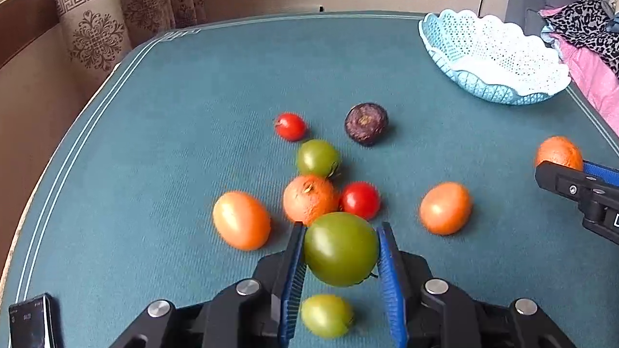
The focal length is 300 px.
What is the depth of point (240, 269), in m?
0.192
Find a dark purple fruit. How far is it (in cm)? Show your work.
Location: (368, 118)
Opposite edges: (354, 140), (378, 104)
Apparent size = √((378 - 354)² + (140 - 104)²) = 43 px
Real size ≈ 4.1 cm
Depth = focal length · real size / apparent size = 300 · 4.1 / 43 = 28.6 cm
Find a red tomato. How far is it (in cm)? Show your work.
Location: (360, 199)
Opposite edges: (342, 191), (379, 206)
Apparent size = √((379 - 342)² + (206 - 191)²) = 40 px
Real size ≈ 2.9 cm
Depth = focal length · real size / apparent size = 300 · 2.9 / 40 = 21.8 cm
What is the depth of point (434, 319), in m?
0.067
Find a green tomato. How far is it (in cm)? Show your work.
Location: (317, 155)
Opposite edges: (297, 154), (340, 161)
Apparent size = √((340 - 297)² + (161 - 154)²) = 44 px
Real size ≈ 3.4 cm
Depth = focal length · real size / apparent size = 300 · 3.4 / 44 = 23.2 cm
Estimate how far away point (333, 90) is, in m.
0.344
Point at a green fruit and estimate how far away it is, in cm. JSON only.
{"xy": [341, 247], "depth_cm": 10.3}
